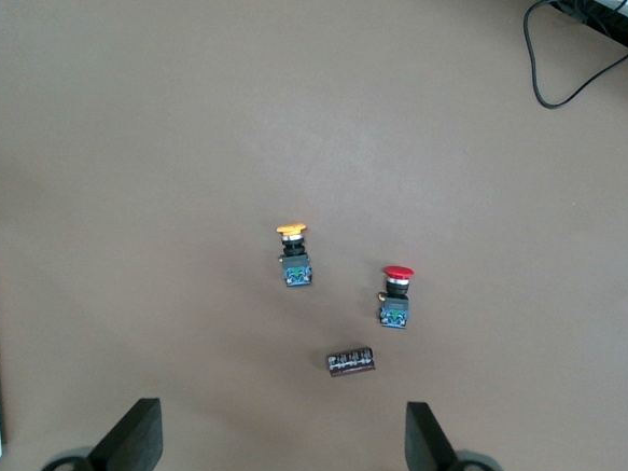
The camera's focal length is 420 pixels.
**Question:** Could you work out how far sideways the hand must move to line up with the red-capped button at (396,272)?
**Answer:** Best guess: 12.2 centimeters right.

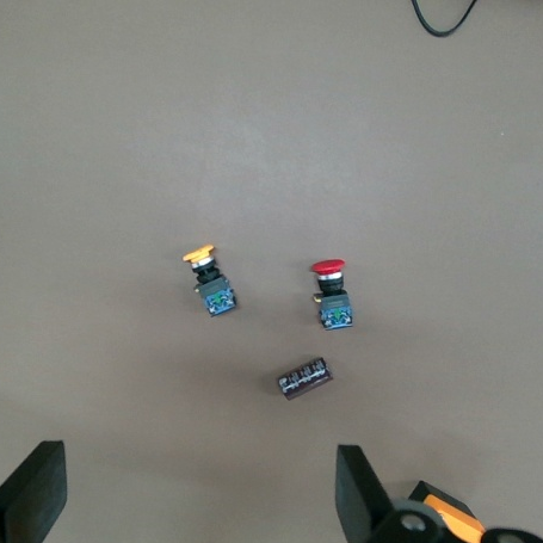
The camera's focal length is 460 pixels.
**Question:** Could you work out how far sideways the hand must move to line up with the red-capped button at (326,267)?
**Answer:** Best guess: 11.9 centimeters right.

